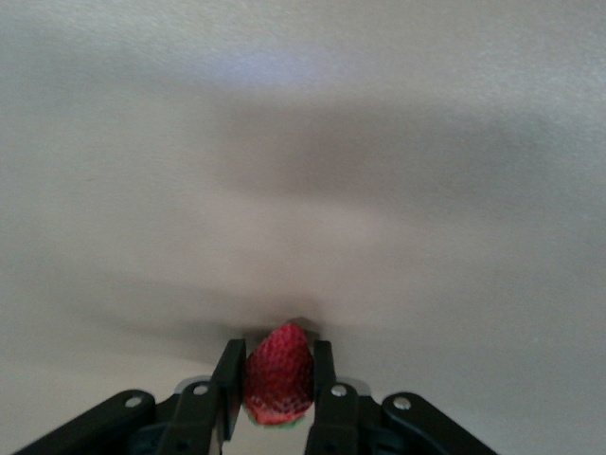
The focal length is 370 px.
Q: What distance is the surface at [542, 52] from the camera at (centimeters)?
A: 11.5
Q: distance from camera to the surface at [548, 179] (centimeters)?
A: 13.0
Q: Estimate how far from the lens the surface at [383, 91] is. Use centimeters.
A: 12.1
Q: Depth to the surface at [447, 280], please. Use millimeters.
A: 146
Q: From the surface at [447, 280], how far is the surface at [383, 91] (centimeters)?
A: 7.7
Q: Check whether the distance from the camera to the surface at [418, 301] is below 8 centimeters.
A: No
